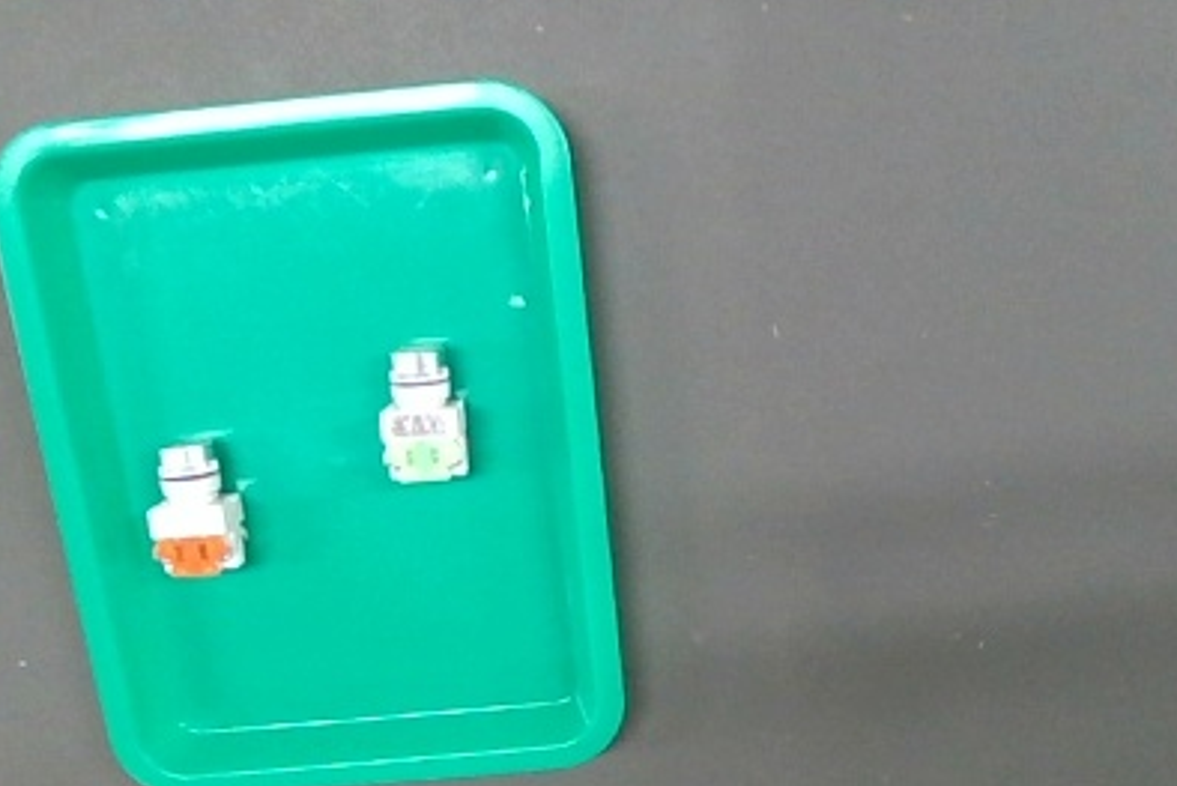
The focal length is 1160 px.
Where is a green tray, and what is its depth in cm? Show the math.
Location: (216, 273)
Endpoints: (273, 102), (340, 783)
Size in pixels = sqrt((340 - 273)^2 + (783 - 102)^2) = 684 px
Physical size: about 33.0 cm
Distance = focal length * physical size / size in pixels = 1160 * 33.0 / 684 = 56.0 cm
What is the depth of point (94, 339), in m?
0.56
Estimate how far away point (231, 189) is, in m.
0.54
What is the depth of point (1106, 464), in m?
0.58
